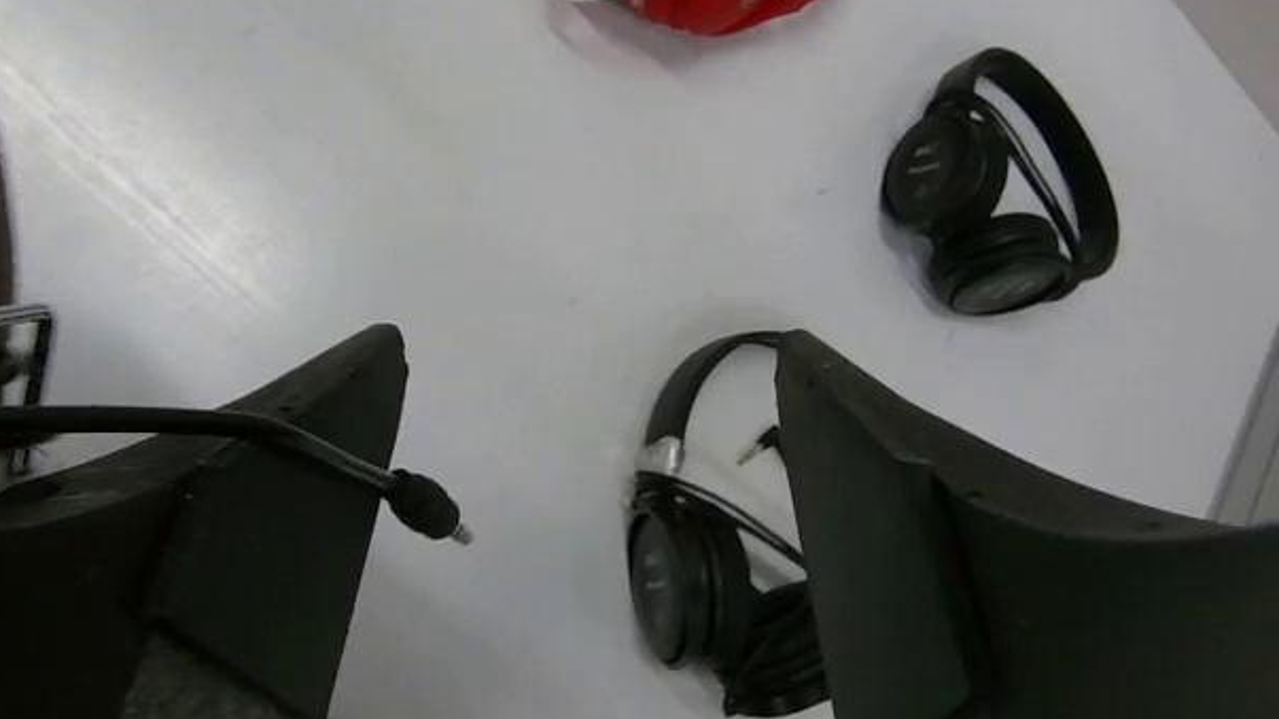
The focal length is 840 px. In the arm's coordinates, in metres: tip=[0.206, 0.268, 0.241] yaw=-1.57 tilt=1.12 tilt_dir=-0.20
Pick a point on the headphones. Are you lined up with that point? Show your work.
Headphones: pixel (993, 266)
Where the gripper would land if lowered straight down: (412, 386)
Gap right in the picture ≈ 0.290 m
Gap up in the picture ≈ 0.065 m
Picture right, in the arm's axes = (cos(yaw), sin(yaw)) = (cos(-1.57), sin(-1.57)) = (0.001, -1.000)
Picture up, in the arm's axes = (-sin(yaw), cos(yaw)) = (1.000, 0.001)
Move = gap right * picture right + gap up * picture up = 0.290 * (0.001, -1.000) + 0.065 * (1.000, 0.001) = (0.065, -0.290) m
Target = tip + move = (0.206, 0.268) + (0.065, -0.290) = (0.271, -0.022) m
Distance to move = sqrt(0.065^2 + (-0.290)^2) = 0.297 m
Lined up (within 0.02 m)? 0.297 >= 0.02, so no
